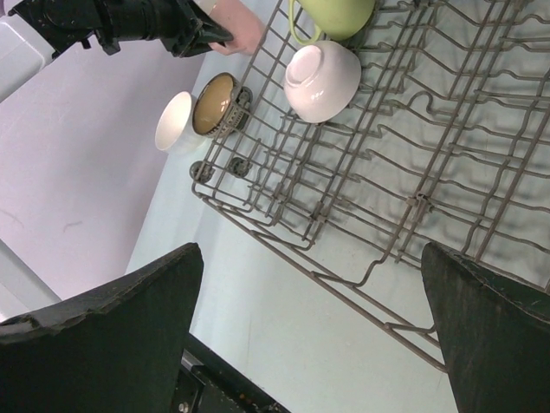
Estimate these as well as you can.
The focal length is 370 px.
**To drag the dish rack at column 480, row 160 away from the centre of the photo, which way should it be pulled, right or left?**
right

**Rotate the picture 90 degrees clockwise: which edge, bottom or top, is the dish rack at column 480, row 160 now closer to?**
bottom

